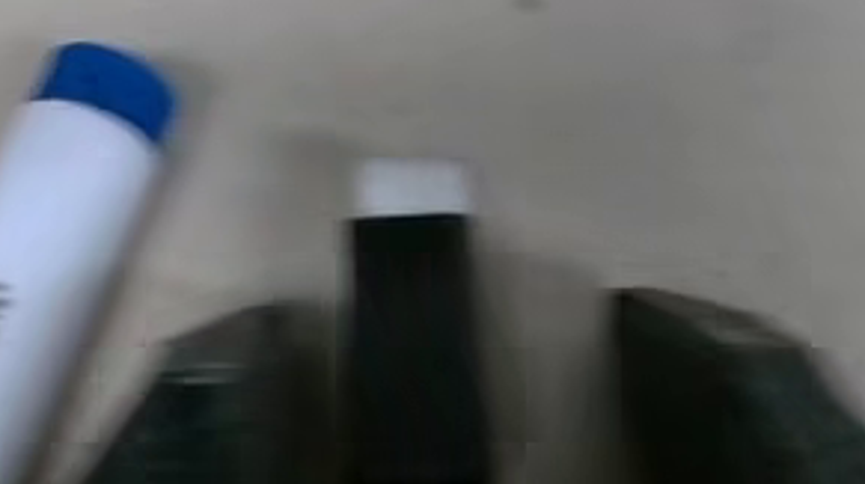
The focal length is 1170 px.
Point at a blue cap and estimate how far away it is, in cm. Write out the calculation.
Location: (87, 72)
Opposite edges: (48, 63), (173, 111)
Size in pixels = √((173 − 48)² + (111 − 63)²) = 134 px
Real size ≈ 1.4 cm
Depth = focal length × real size ÷ size in pixels = 1170 × 1.4 ÷ 134 = 12.2 cm
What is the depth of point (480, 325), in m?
0.106
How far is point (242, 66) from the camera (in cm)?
13.3
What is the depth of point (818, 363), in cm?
8.9
